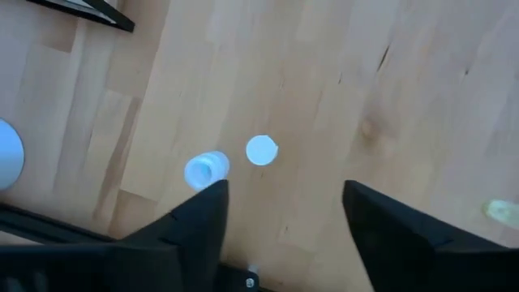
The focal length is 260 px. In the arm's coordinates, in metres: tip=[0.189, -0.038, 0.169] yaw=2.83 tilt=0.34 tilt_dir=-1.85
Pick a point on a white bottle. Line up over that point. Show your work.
White bottle: pixel (11, 147)
Spot straight below the gripper: (273, 164)
Error right in the picture ~ -0.296 m
Error up in the picture ~ 0.020 m
Picture right, in the arm's axes = (cos(yaw), sin(yaw)) = (cos(2.83), sin(2.83)) = (-0.952, 0.307)
Picture up, in the arm's axes = (-sin(yaw), cos(yaw)) = (-0.307, -0.952)
Move = error right * picture right + error up * picture up = -0.296 * (-0.952, 0.307) + 0.020 * (-0.307, -0.952) = (0.276, -0.110) m
Target = tip + move = (0.189, -0.038) + (0.276, -0.110) = (0.465, -0.148) m
Distance to move = sqrt(0.276**2 + (-0.110)**2) = 0.297 m
Lined up already (within 0.02 m)? 0.297 >= 0.02, so no
